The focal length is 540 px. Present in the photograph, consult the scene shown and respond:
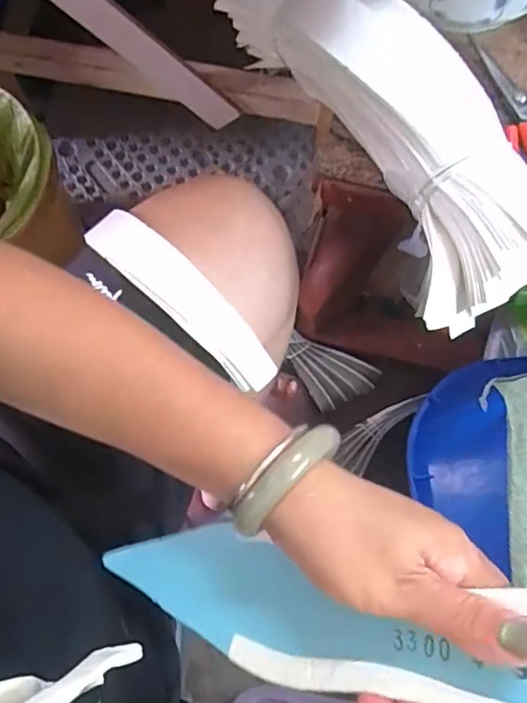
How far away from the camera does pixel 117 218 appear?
44.9cm

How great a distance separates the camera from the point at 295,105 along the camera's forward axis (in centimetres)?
81.8

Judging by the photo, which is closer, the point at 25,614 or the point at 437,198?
the point at 25,614

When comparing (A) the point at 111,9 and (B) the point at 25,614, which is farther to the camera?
(A) the point at 111,9

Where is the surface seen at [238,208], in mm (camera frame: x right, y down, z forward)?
(-21, -118, 456)

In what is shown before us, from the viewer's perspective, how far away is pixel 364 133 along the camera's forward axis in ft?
1.41

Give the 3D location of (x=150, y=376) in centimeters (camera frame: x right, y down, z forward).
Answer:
(-5.8, 1.3, 27.1)

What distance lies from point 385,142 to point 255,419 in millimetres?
256

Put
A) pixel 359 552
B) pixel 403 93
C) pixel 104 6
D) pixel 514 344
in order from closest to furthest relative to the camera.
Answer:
pixel 359 552 → pixel 403 93 → pixel 104 6 → pixel 514 344

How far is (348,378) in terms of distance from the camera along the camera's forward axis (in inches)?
33.58

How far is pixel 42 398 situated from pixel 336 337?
1.848 feet

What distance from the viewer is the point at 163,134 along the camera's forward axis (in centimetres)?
99.2

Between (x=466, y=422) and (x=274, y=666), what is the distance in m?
0.38

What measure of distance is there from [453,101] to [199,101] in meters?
0.54

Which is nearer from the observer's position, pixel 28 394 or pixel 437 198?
pixel 28 394

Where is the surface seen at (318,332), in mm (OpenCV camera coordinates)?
(80, -25, 799)

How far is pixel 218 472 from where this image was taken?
0.26 metres

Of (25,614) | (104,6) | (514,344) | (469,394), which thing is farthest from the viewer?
(514,344)

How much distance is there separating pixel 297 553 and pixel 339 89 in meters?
0.35

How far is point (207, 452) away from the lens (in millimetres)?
261

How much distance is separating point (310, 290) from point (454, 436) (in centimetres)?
26.8

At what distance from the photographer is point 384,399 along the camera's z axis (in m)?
0.85

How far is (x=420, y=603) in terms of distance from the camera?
8.59 inches
